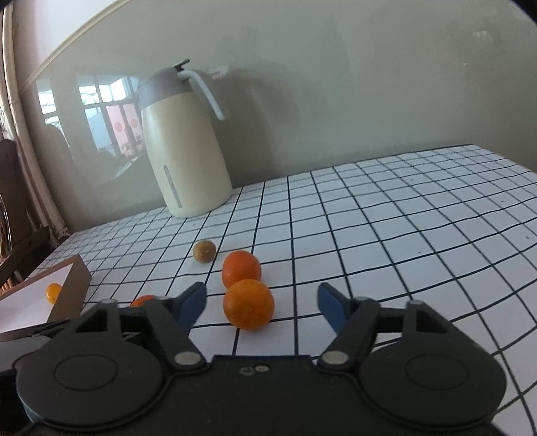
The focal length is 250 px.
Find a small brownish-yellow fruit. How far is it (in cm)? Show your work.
Location: (204, 250)
Opposite edges: (204, 240), (204, 262)
Size in the image = 262 − 240 = 22 px
Actual size ≈ 2.6 cm
Distance from the camera = focal length × actual size / size in the image = 250 × 2.6 / 22 = 29.5 cm
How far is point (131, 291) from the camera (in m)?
0.28
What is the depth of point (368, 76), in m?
0.41
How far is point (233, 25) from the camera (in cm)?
38.3
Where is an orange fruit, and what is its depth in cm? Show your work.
Location: (248, 302)
Opposite edges: (225, 316), (271, 293)
Size in the image = √((271 − 225)² + (316 − 293)²) = 51 px
Actual size ≈ 3.8 cm
Distance from the camera = focal length × actual size / size in the image = 250 × 3.8 / 51 = 18.6 cm
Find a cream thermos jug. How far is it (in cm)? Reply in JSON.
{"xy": [181, 144], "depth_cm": 38.0}
